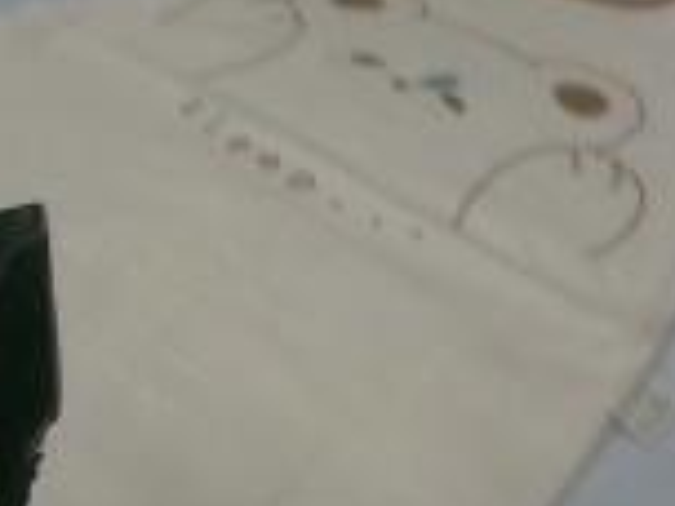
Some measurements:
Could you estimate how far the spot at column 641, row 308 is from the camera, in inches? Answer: Roughly 10.9in
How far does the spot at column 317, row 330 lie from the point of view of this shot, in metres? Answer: Roughly 0.266m
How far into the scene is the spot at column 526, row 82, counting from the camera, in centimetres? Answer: Roughly 36.8cm
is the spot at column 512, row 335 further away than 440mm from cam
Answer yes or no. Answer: No
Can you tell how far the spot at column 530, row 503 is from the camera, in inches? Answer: Roughly 8.9in
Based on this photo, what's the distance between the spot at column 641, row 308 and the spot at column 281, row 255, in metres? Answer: Roughly 0.106m
